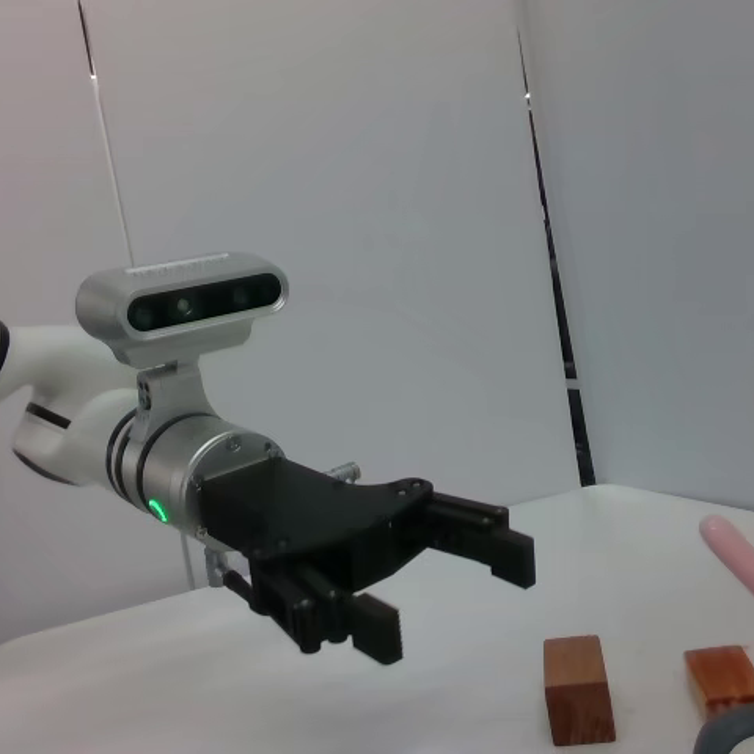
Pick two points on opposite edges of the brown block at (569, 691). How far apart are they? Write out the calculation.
Physical span ≈ 3.0 cm
Opposite edges: (545, 695), (609, 686)
Span in the image = √((609 - 545)² + (695 - 686)²) = 65 px
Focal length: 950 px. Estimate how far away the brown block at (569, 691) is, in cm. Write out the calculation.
Distance = focal length × physical span / span in the image = 950 × 3.0 / 65 = 43.8 cm
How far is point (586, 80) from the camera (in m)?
0.88
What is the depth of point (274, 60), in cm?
85.4
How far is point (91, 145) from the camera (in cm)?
80.2
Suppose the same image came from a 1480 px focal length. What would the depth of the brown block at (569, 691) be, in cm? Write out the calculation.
Distance = focal length × physical span / span in the image = 1480 × 3.0 / 65 = 68.3 cm
